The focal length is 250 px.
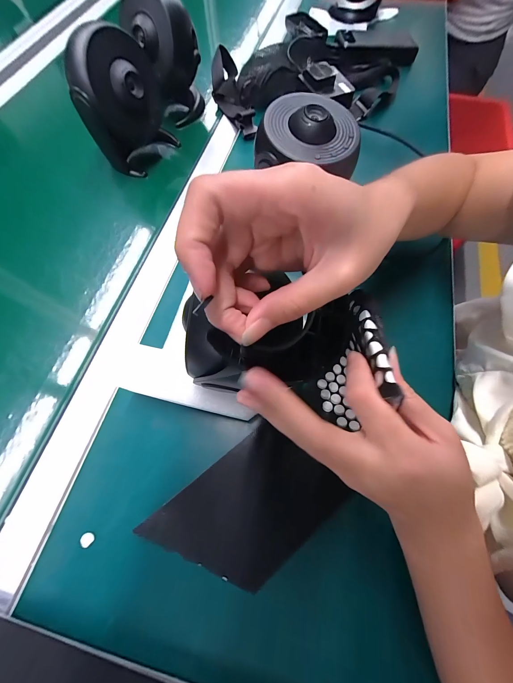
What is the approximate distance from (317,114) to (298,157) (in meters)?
0.050

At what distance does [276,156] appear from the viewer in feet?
0.828

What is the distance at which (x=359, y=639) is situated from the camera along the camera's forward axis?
0.216 m

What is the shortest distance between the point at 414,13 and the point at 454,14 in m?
0.183

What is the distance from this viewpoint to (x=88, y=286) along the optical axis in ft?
2.785

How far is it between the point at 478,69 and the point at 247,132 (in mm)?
976

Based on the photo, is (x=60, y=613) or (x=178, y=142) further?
(x=178, y=142)

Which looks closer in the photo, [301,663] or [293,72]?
[301,663]

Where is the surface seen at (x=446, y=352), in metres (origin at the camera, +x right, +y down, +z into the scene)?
(0.219, 0.013, 0.287)

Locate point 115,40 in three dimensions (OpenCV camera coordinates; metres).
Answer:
(-0.172, -0.369, 0.306)

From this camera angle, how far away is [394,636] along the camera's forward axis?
21.9cm

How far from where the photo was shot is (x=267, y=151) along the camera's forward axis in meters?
0.256

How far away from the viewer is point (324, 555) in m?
0.268

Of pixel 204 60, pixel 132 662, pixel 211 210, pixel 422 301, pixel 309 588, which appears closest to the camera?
pixel 211 210

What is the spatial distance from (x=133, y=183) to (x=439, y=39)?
962mm

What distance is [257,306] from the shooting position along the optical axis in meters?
0.118

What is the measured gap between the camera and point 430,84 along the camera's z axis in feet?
2.495

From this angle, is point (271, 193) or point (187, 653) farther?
point (187, 653)

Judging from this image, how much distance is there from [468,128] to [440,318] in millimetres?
1013

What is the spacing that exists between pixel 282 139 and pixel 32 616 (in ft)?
1.550

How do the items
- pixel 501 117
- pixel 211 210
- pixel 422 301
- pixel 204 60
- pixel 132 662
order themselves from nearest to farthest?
pixel 211 210
pixel 132 662
pixel 422 301
pixel 501 117
pixel 204 60

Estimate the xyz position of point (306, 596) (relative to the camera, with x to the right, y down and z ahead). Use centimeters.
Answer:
(4.7, 24.2, 23.7)

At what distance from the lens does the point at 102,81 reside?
31.1 centimetres
